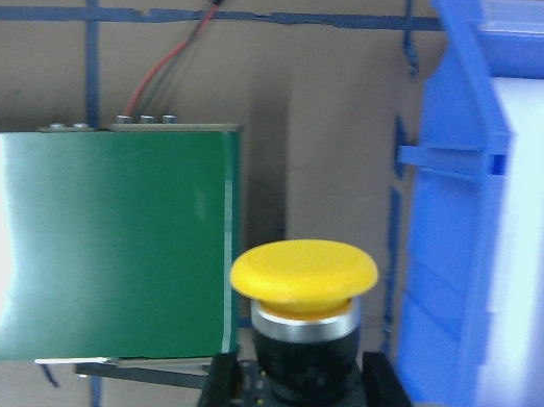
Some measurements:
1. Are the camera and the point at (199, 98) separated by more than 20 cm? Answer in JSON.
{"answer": true}
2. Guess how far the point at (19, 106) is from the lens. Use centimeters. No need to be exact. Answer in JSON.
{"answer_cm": 36}
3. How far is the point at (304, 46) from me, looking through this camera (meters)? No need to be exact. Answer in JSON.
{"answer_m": 0.37}
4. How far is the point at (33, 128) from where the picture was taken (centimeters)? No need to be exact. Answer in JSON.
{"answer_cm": 36}
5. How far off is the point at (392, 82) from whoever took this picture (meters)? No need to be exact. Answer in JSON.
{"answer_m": 0.38}
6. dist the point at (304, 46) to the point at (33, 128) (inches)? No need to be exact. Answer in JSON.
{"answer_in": 8}
